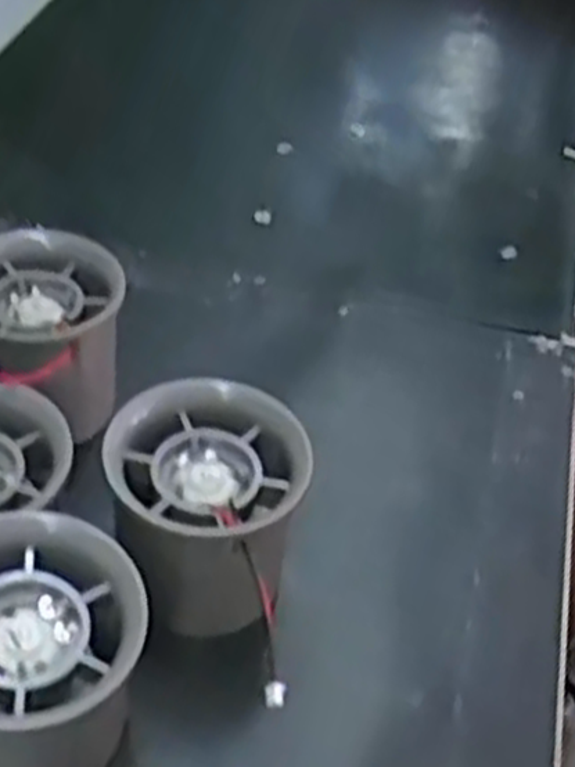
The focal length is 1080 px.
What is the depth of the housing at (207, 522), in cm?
30.8
